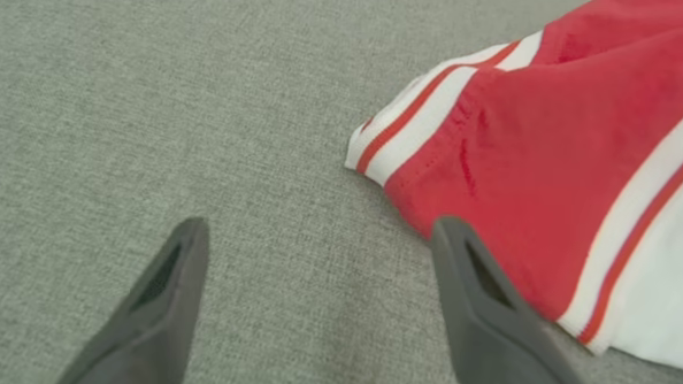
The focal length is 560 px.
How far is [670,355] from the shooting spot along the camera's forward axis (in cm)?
15.5

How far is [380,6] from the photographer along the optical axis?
25.7 centimetres

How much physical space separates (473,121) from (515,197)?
0.084ft

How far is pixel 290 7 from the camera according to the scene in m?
0.238

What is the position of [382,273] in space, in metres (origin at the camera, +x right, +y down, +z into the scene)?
(0.011, 0.023, 0.154)

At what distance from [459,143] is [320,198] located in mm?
44

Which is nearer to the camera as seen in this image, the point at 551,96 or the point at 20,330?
the point at 20,330

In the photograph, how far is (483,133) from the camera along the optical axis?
0.539 ft

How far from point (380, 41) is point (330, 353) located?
142 millimetres

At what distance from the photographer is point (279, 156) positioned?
173 mm

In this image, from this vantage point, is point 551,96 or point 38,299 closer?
point 38,299

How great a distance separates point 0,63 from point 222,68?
2.82 inches

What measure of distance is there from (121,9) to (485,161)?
0.479ft

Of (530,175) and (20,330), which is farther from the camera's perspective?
(530,175)

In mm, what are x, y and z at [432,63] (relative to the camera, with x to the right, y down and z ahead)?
(37, -52, 231)

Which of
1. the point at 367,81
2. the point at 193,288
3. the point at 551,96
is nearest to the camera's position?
the point at 193,288

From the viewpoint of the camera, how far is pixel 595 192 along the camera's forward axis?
0.156 metres

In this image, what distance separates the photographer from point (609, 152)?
0.158 meters

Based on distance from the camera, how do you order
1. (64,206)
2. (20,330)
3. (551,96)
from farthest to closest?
1. (551,96)
2. (64,206)
3. (20,330)

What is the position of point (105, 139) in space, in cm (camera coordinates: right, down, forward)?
(-7.0, -1.6, 16.2)

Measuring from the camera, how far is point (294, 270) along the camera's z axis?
5.83 inches

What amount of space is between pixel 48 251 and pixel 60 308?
1.7 centimetres

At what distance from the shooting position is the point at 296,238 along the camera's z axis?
15.5cm
